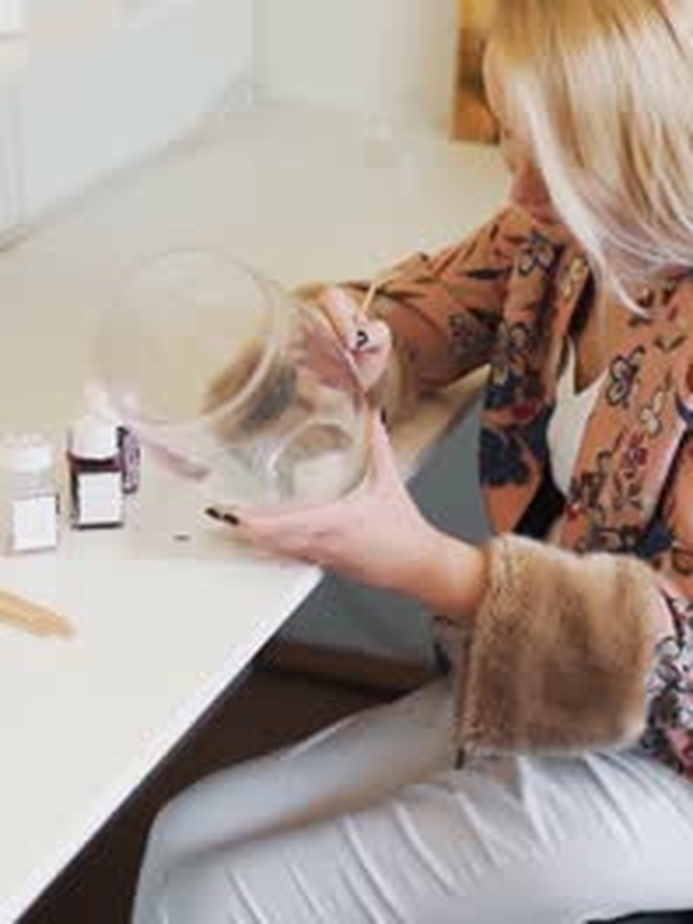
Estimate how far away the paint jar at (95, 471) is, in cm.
151.2
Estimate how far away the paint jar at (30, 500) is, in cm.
147.7
